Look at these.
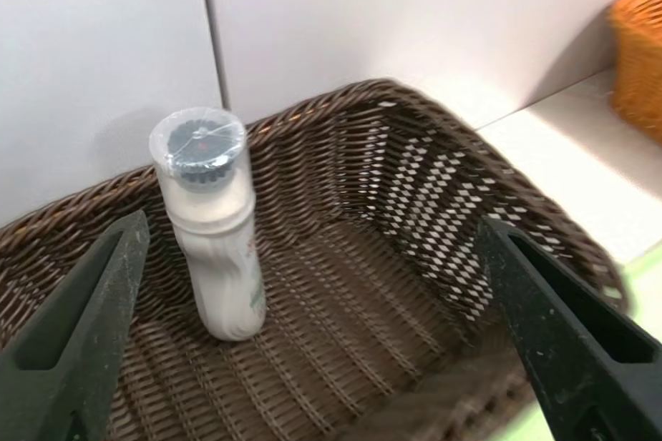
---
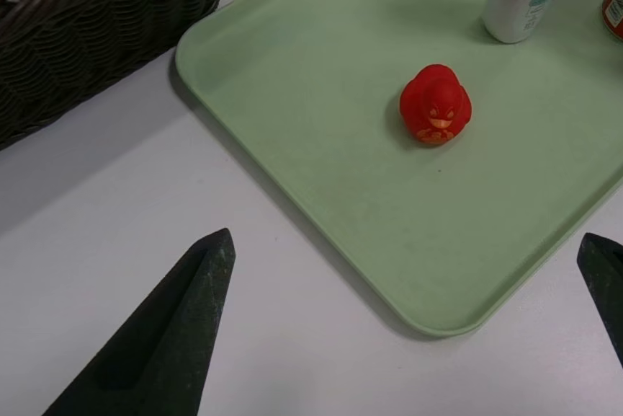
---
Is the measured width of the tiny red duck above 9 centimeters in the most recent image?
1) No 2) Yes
1) No

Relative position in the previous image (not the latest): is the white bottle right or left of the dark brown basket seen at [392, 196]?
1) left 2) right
1) left

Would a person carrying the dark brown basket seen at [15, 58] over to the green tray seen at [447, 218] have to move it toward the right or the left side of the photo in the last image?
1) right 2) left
1) right

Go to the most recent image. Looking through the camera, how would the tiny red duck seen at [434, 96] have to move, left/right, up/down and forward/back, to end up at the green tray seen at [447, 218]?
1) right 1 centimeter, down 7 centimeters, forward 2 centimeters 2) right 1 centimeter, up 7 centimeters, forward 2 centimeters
1) right 1 centimeter, down 7 centimeters, forward 2 centimeters

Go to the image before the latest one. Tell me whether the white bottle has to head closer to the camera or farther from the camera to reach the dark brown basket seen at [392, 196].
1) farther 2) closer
1) farther

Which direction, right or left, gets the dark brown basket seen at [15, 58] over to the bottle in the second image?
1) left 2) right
2) right

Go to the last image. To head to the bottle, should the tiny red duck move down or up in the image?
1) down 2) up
2) up

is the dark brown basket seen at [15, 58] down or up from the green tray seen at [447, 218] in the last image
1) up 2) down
1) up

